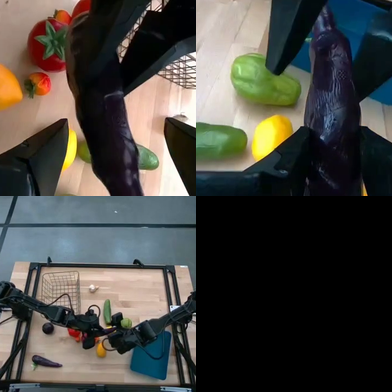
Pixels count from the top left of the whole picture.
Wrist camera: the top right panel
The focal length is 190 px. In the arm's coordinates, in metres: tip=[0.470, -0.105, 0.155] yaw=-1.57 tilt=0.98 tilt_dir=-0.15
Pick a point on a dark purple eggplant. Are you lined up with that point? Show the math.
Dark purple eggplant: at (331, 96)
Spot straight below the gripper: (329, 136)
Gap right in the picture ≈ -0.005 m
Gap up in the picture ≈ 0.012 m
Picture right, in the arm's axes = (cos(yaw), sin(yaw)) = (cos(-1.57), sin(-1.57)) = (0.001, -1.000)
Picture up, in the arm's axes = (-sin(yaw), cos(yaw)) = (1.000, 0.001)
Move = gap right × picture right + gap up × picture up = -0.005 × (0.001, -1.000) + 0.012 × (1.000, 0.001) = (0.012, 0.005) m
New position = tip + move = (0.470, -0.105) + (0.012, 0.005) = (0.482, -0.100) m
Distance to move = √(0.012² + 0.005²) = 0.013 m
Lined up (within 0.02 m)? 0.013 < 0.02, so yes
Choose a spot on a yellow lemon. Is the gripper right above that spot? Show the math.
Yellow lemon: at (270, 134)
Spot straight below the gripper: (329, 136)
Gap right in the picture ≈ -0.034 m
Gap up in the picture ≈ 0.052 m
Picture right, in the arm's axes = (cos(yaw), sin(yaw)) = (cos(-1.57), sin(-1.57)) = (0.001, -1.000)
Picture up, in the arm's axes = (-sin(yaw), cos(yaw)) = (1.000, 0.001)
Move = gap right × picture right + gap up × picture up = -0.034 × (0.001, -1.000) + 0.052 × (1.000, 0.001) = (0.052, 0.034) m
New position = tip + move = (0.470, -0.105) + (0.052, 0.034) = (0.522, -0.071) m
Distance to move = √(0.052² + 0.034²) = 0.062 m
Lined up (within 0.02 m)? 0.062 ≥ 0.02, so no
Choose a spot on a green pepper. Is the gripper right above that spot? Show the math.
Green pepper: at (262, 80)
Spot straight below the gripper: (329, 136)
Gap right in the picture ≈ -0.054 m
Gap up in the picture ≈ 0.125 m
Picture right, in the arm's axes = (cos(yaw), sin(yaw)) = (cos(-1.57), sin(-1.57)) = (0.001, -1.000)
Picture up, in the arm's axes = (-sin(yaw), cos(yaw)) = (1.000, 0.001)
Move = gap right × picture right + gap up × picture up = -0.054 × (0.001, -1.000) + 0.125 × (1.000, 0.001) = (0.125, 0.054) m
New position = tip + move = (0.470, -0.105) + (0.125, 0.054) = (0.595, -0.051) m
Distance to move = √(0.125² + 0.054²) = 0.136 m
Lined up (within 0.02 m)? 0.136 ≥ 0.02, so no
